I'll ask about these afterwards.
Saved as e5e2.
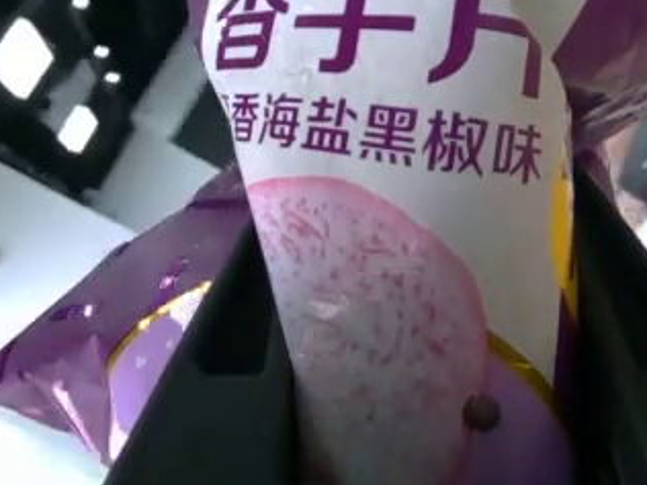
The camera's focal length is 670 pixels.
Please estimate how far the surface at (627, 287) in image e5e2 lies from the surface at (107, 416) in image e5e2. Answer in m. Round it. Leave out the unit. 0.09
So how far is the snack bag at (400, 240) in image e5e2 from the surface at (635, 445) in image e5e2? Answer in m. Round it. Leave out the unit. 0.03
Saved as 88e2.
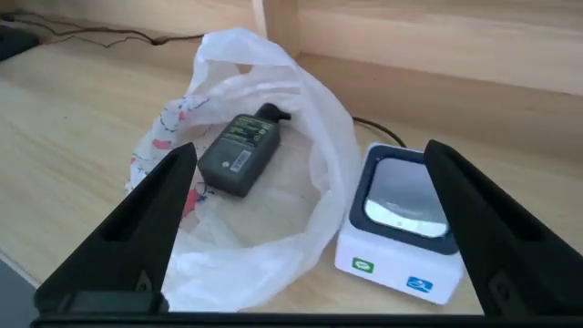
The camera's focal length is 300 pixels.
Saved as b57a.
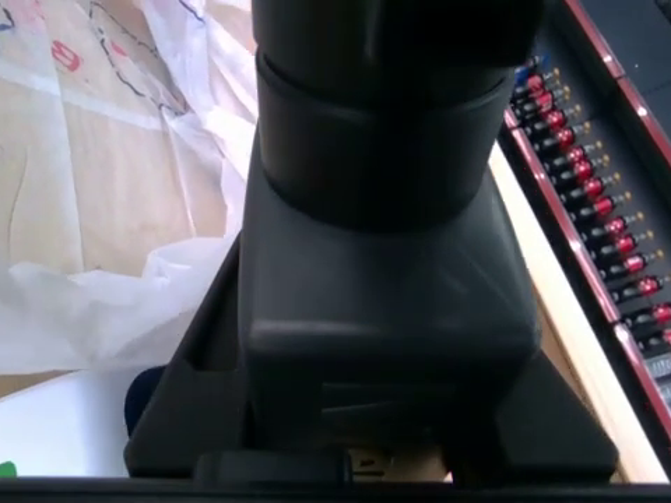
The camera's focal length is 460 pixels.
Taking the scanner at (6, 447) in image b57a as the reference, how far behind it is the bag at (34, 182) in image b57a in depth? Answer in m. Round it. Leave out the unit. 0.07
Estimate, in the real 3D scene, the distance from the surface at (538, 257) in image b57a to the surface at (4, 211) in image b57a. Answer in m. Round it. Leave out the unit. 0.29
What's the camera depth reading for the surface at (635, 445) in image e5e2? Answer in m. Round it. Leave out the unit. 0.07
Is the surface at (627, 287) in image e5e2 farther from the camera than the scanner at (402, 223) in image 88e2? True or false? False
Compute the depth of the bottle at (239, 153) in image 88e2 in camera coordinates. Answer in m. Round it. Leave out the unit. 0.34
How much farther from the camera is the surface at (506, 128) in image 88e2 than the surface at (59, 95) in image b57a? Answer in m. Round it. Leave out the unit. 0.16
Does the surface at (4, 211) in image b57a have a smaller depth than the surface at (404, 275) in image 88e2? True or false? True
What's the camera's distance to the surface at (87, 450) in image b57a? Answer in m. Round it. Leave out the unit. 0.11
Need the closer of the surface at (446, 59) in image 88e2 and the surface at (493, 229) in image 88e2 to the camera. surface at (493, 229) in image 88e2
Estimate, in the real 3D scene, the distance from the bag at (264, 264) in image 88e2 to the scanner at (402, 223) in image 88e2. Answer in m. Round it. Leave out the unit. 0.12
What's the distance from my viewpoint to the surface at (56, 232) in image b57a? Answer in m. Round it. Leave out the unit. 0.19
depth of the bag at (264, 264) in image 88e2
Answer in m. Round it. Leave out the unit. 0.19
